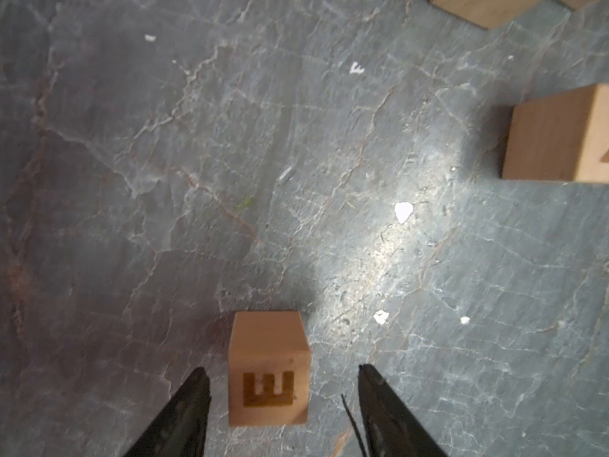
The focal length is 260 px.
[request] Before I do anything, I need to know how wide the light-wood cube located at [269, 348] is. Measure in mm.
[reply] 30
